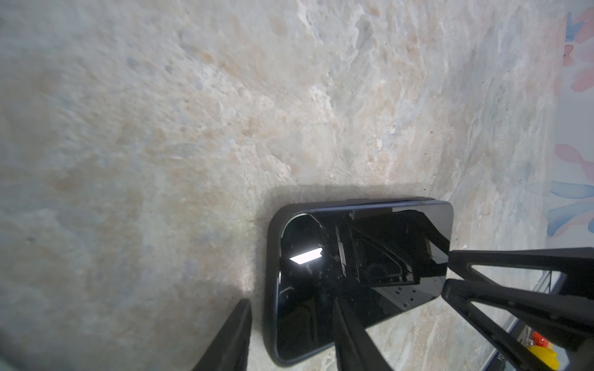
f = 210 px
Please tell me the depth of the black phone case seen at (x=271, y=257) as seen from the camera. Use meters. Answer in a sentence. Seen from the camera, the black phone case seen at (x=271, y=257) lies at a depth of 0.095 meters.
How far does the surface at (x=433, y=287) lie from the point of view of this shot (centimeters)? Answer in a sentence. The surface at (x=433, y=287) is at a depth of 15.4 centimeters.
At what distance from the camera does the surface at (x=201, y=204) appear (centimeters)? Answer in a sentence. The camera sees the surface at (x=201, y=204) at a depth of 8.4 centimeters.
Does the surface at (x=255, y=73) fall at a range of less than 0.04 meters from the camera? no
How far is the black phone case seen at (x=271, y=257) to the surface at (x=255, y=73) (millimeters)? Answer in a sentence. distance from the black phone case seen at (x=271, y=257) to the surface at (x=255, y=73) is roughly 77 millimeters
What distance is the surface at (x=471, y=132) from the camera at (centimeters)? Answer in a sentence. The surface at (x=471, y=132) appears at a camera distance of 20.5 centimeters.
